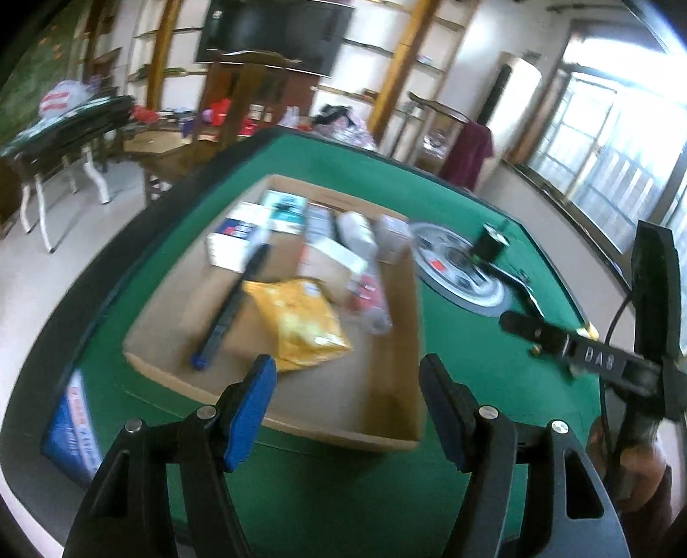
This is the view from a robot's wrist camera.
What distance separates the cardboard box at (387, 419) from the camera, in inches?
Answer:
7.2 in
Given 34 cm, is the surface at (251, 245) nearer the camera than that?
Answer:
Yes
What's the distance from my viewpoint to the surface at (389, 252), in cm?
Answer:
31.5 cm
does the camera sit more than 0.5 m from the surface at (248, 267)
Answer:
No
